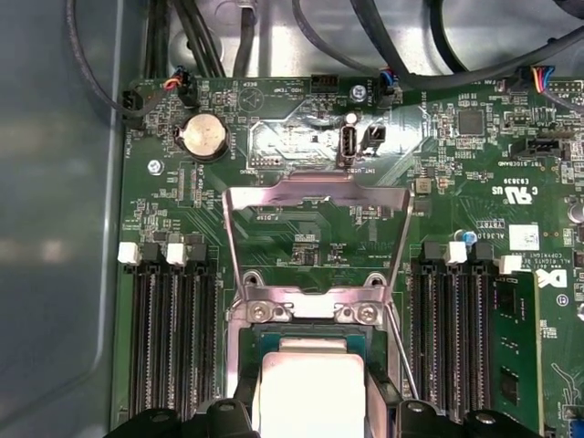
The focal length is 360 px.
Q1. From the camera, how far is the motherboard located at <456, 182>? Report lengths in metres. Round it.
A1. I'd estimate 0.16 metres.

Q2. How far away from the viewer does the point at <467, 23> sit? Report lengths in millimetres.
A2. About 182 millimetres.

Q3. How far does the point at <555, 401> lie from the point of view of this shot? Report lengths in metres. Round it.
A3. That's 0.15 metres.

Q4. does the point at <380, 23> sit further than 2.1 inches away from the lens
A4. yes

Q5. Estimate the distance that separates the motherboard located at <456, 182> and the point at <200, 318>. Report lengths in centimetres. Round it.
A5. About 13 centimetres.

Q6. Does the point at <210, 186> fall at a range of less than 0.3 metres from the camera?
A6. yes

